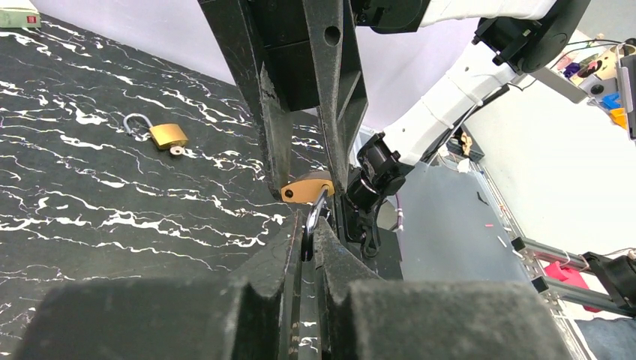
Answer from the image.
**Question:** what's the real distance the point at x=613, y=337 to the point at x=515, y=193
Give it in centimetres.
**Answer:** 200.0 centimetres or so.

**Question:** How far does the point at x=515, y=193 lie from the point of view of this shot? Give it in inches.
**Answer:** Approximately 99.0 inches.

